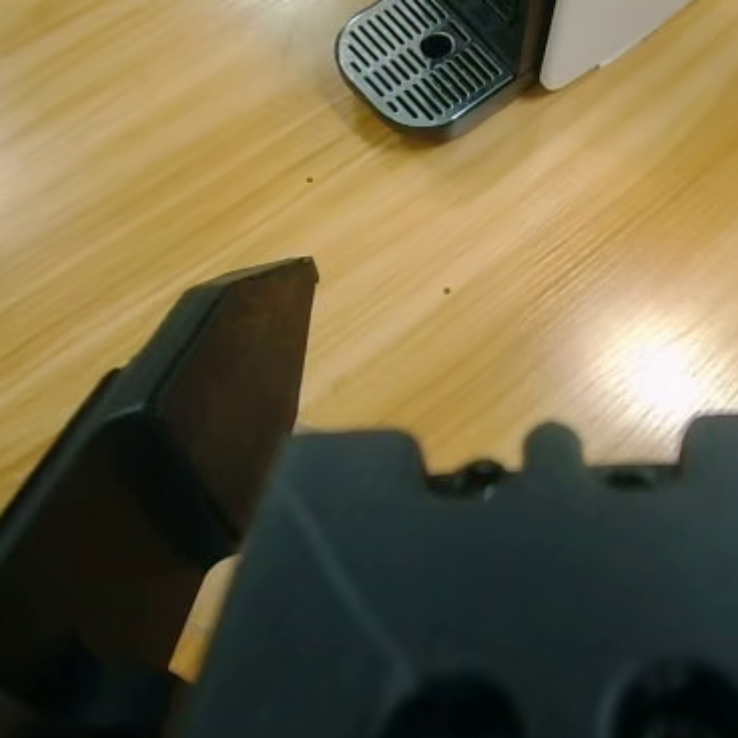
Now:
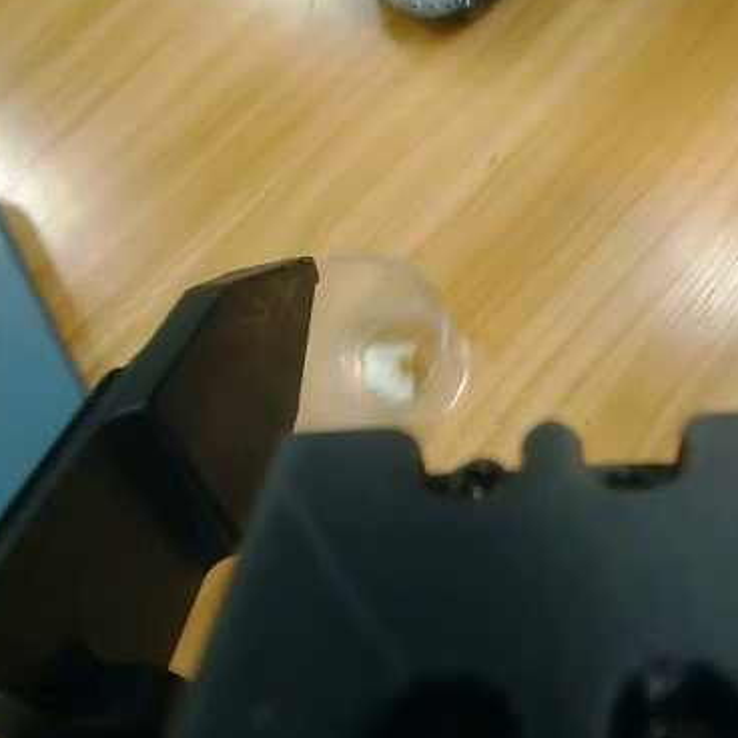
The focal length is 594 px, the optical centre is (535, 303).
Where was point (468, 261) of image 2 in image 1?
[406, 396]
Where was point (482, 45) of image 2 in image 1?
[457, 161]
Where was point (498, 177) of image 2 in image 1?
[453, 307]
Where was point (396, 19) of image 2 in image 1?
[369, 119]
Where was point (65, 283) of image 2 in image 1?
out of view
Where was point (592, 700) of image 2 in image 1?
on the gripper
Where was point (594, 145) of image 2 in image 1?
[558, 289]
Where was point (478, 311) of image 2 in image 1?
hidden
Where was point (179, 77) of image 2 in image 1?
[111, 130]
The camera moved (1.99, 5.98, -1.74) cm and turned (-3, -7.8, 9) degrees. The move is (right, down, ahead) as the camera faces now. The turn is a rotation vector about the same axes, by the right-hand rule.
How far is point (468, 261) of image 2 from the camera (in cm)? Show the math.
Same point in image 1: (406, 396)
Lens distortion: small
Without the rotation = (406, 396) rotated by (3, 7.8, -9) degrees = (502, 375)
Parallax in y = 375 - 261 = 114 px
Pixels from centre = 375 - 303 = 72 px
Depth = (focal length * move down - pixels from centre * move ahead) / parallax = (594 * 5.98 - 72 * (-1.74)) / 114 = (3552.12 - (-125.28)) / 114 = 3677.4 / 114 = 32.3 cm
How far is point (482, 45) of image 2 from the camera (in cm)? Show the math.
Same point in image 1: (457, 161)
Lens distortion: small
Without the rotation = (457, 161) rotated by (3, 7.8, -9) degrees = (514, 137)
Parallax in y = 137 - 45 = 92 px
Pixels from centre = 137 - 303 = -166 px
Depth = (focal length * move down - pixels from centre * move ahead) / parallax = (594 * 5.98 - (-166) * (-1.74)) / 92 = (3552.12 - 288.84) / 92 = 3263.28 / 92 = 35.5 cm
